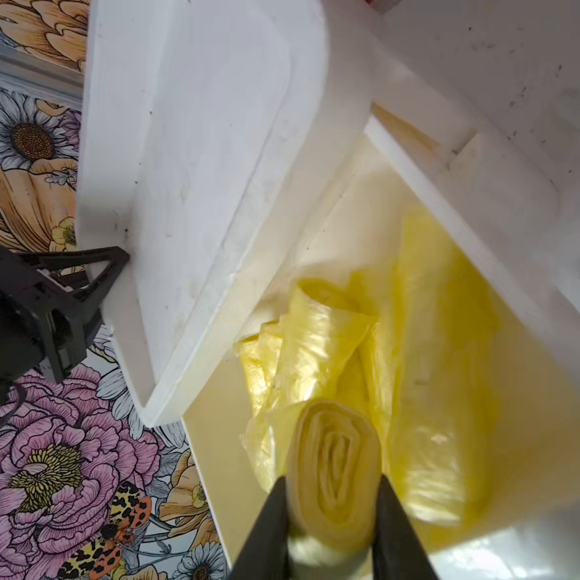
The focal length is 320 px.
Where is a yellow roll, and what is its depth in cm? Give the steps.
Position in the image: (333, 460)
Edges: (286, 482), (379, 482)
Span in the image = 379 - 286 = 93 px
Actual span ≈ 2.4 cm
Distance from the camera = focal length × actual span / span in the image = 320 × 2.4 / 93 = 8.3 cm
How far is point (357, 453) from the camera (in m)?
0.088
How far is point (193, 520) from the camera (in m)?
0.697
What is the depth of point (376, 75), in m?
0.096
